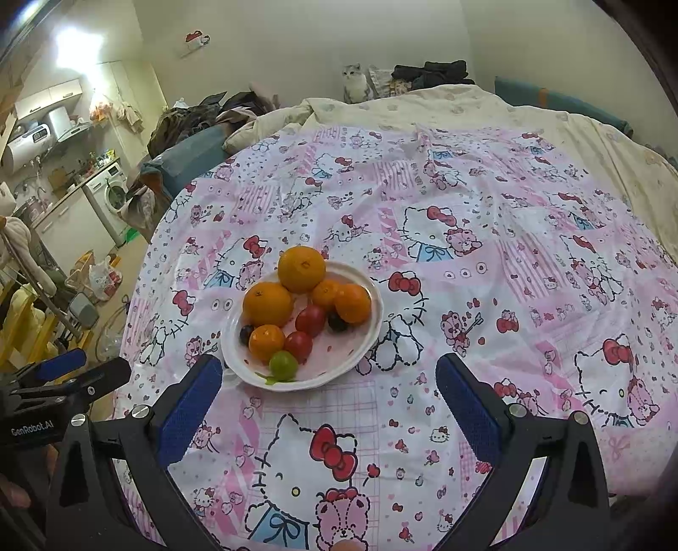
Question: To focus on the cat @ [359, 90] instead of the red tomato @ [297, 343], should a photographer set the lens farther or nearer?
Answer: farther

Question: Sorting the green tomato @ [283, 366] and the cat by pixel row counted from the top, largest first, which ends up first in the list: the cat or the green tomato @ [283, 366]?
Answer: the green tomato

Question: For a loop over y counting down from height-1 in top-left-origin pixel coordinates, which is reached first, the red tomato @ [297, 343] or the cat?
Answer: the red tomato

